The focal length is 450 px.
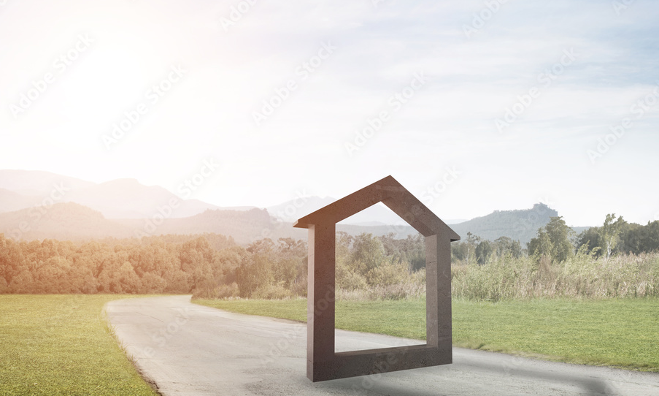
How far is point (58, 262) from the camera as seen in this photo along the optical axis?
32983 mm

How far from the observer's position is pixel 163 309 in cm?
2084

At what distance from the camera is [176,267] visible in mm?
34131

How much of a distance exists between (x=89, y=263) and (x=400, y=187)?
31882mm

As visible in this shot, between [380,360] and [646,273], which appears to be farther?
[646,273]

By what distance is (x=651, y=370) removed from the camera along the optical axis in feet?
26.1

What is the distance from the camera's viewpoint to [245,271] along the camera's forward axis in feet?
89.1

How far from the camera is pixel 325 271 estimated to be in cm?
761

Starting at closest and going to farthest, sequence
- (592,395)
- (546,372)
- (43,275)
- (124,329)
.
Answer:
(592,395) → (546,372) → (124,329) → (43,275)

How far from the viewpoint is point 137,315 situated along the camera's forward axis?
59.3 ft

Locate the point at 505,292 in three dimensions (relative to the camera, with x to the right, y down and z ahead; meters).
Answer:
(6.95, 3.74, 17.79)

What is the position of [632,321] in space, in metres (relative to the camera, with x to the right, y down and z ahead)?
(8.39, 3.41, 12.41)

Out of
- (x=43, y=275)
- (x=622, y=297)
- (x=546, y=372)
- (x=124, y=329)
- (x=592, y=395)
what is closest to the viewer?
(x=592, y=395)

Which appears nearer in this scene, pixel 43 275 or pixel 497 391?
pixel 497 391

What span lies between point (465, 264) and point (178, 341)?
13.3m

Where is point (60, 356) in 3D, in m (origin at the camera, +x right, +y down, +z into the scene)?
(-5.44, 3.22, 9.25)

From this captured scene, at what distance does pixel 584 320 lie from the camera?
12.9 meters

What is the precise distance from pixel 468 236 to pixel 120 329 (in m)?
28.4

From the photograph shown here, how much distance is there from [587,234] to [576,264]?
26765mm

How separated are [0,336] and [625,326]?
1644cm

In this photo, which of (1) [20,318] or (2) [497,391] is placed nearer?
(2) [497,391]

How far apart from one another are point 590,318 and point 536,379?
7.01 metres

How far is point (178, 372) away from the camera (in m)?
7.89
